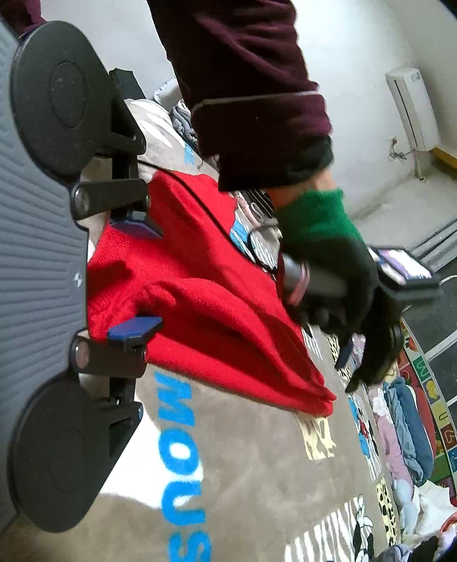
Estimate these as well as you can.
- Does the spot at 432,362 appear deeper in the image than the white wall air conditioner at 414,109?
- No.
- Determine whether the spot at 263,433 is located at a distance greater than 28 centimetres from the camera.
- No.
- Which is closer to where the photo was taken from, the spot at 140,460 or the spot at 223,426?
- The spot at 140,460.
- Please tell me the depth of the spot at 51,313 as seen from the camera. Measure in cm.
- 4.6 centimetres.
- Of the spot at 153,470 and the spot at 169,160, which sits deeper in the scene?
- The spot at 169,160.
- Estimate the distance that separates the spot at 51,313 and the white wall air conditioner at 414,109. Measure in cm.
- 256.7 centimetres.
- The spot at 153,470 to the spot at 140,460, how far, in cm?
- 0.9 centimetres.
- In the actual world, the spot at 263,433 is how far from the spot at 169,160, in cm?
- 40.5 centimetres.
